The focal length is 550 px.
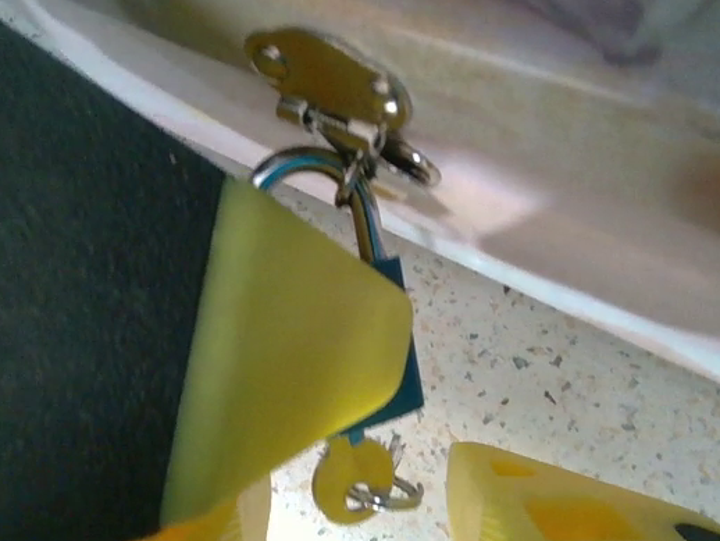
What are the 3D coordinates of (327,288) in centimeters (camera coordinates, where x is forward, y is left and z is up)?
(6.3, 0.4, -0.2)

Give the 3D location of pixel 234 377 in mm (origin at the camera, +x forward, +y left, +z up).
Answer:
(53, 12, -11)

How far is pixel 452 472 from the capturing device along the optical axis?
8.9 cm

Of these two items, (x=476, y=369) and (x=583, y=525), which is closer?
(x=583, y=525)

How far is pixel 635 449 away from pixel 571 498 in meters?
0.087

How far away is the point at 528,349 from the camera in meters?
0.155

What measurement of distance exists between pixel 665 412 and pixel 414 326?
0.230 feet

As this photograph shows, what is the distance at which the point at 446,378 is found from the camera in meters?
0.160

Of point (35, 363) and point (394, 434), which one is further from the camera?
point (394, 434)

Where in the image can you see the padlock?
(410,376)

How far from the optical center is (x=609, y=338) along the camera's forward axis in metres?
0.150

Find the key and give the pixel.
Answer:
[350, 484]

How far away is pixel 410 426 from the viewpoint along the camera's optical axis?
161mm

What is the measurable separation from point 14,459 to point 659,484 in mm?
149

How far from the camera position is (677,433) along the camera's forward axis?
0.142 metres

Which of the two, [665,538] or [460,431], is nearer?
[665,538]

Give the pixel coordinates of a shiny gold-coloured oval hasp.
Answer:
[327, 78]

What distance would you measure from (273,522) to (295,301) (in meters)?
0.135

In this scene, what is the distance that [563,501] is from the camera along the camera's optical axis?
7.2cm

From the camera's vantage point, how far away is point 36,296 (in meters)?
0.047
